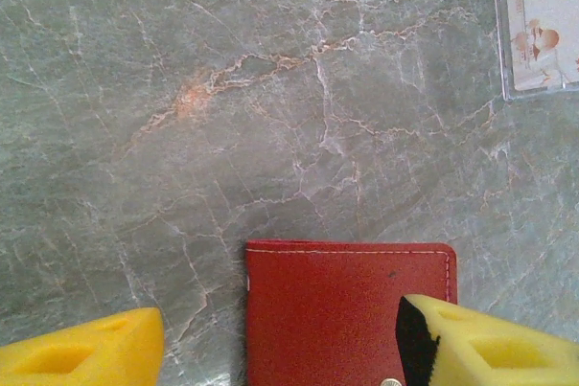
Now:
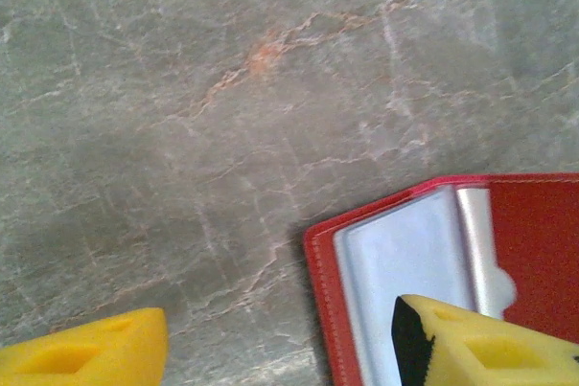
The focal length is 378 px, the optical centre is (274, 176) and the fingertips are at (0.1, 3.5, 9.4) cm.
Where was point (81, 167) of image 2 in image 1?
out of view
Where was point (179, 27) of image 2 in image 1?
[101, 69]
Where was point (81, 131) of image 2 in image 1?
out of view
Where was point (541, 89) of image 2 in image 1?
[465, 125]
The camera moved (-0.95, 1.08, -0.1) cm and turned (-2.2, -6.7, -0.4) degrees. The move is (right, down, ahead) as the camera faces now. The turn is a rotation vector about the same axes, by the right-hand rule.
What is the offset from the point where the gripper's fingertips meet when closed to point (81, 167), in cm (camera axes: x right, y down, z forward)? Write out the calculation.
Same point in image 1: out of view, so can't triangulate
Depth by eye ≈ 11.7 cm
Right of the camera = (x - centre x) * depth / focal length = (81 - 274) * 11.7 / 378 = -6.0 cm
Down from the camera = (y - centre y) * depth / focal length = (167 - 176) * 11.7 / 378 = -0.3 cm
Offset = (right, down, depth) - fingertips = (-6.0, -0.3, 11.7) - (0.1, 3.5, 9.4) = (-6.1, -3.8, 2.3) cm
Between the fingers? no
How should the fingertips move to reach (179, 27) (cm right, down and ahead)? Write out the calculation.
Same point in image 1: (101, 69)
Lens distortion: small
Without the rotation = (101, 69) rotated by (2.2, 6.7, 0.4) degrees = (151, 57)
Parallax in y = 57 - 27 = 30 px
Pixels from centre = 57 - 176 = -119 px
Depth = (focal length * move down - pixels from centre * move ahead) / parallax = (378 * 1.08 - (-119) * (-0.1)) / 30 = (408.24 - 11.9) / 30 = 396.34 / 30 = 13.2 cm
Right of the camera = (x - centre x) * depth / focal length = (179 - 274) * 13.2 / 378 = -3.3 cm
Down from the camera = (y - centre y) * depth / focal length = (27 - 176) * 13.2 / 378 = -5.2 cm
Offset = (right, down, depth) - fingertips = (-3.3, -5.2, 13.2) - (0.1, 3.5, 9.4) = (-3.4, -8.7, 3.8) cm
Between the fingers? no
